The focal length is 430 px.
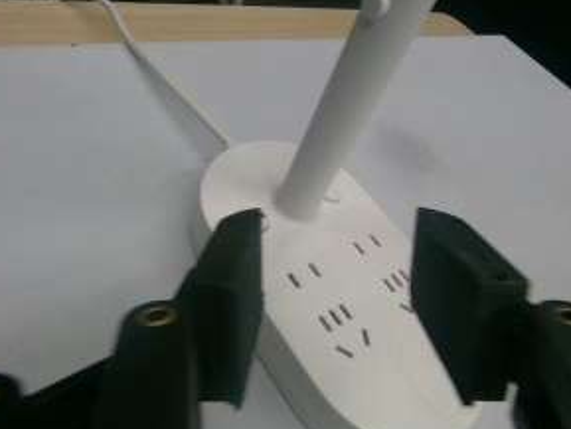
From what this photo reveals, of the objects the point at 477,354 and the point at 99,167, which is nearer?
the point at 477,354

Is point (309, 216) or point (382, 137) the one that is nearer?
point (309, 216)

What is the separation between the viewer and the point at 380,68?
15.5 cm

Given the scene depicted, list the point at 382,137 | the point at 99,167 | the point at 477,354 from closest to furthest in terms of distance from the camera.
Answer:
the point at 477,354
the point at 99,167
the point at 382,137

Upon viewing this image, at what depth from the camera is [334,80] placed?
0.17 m

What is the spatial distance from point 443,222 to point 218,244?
0.05 metres

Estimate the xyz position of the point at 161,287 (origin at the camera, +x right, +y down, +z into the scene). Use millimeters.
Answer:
(-59, 35, 207)

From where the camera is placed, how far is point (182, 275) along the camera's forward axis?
214mm

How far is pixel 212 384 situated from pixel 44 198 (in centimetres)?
18.2

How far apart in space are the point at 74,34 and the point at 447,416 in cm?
35.8

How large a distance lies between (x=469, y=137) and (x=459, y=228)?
0.34 meters

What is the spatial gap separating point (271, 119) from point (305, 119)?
0.094 feet

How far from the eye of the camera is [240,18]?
424mm

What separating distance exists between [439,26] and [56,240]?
1.926ft

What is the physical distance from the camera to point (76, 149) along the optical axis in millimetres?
243

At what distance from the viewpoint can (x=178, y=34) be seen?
0.38 m

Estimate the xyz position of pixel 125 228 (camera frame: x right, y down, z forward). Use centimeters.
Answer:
(-8.1, 0.7, 22.1)

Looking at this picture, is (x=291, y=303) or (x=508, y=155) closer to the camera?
(x=291, y=303)

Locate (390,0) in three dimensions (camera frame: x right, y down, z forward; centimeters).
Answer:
(3.4, -7.0, 13.9)

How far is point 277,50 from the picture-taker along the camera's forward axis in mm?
383

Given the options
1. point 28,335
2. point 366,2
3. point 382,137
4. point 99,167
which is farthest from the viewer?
point 382,137

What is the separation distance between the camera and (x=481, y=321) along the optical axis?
0.241 ft

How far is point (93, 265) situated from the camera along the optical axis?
0.20 meters
